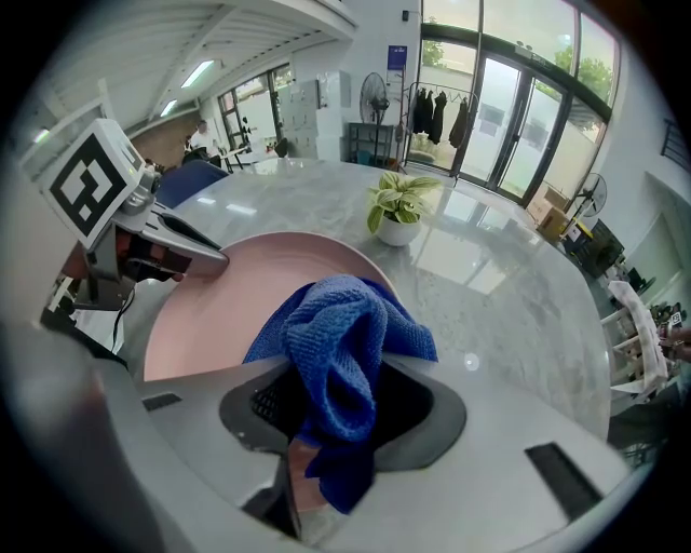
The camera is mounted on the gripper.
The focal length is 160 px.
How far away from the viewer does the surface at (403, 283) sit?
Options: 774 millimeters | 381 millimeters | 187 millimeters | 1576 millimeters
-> 187 millimeters
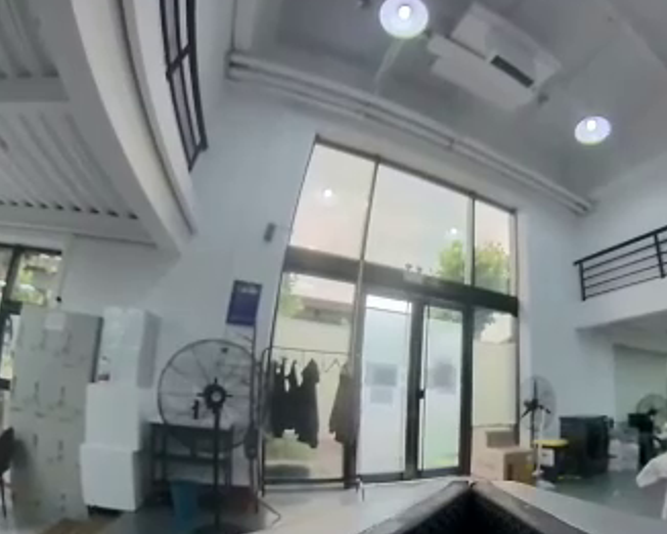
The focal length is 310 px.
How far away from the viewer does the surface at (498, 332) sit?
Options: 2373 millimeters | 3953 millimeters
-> 3953 millimeters
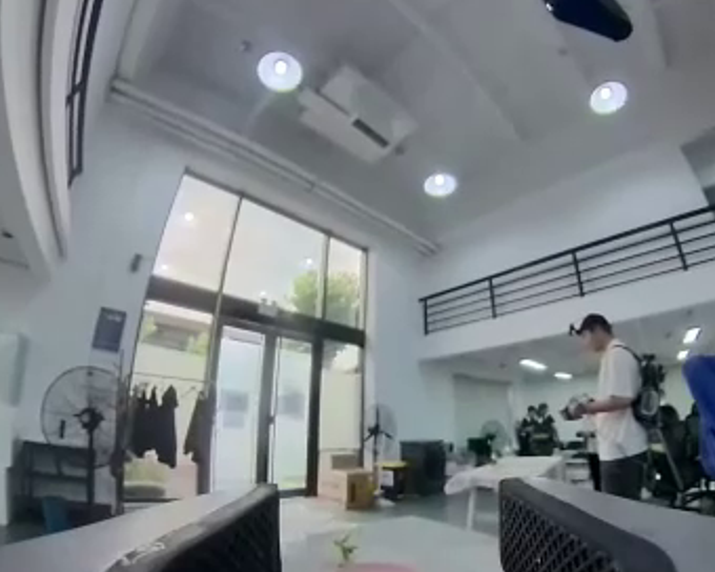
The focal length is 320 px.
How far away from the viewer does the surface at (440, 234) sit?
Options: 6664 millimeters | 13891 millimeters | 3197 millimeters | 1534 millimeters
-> 6664 millimeters
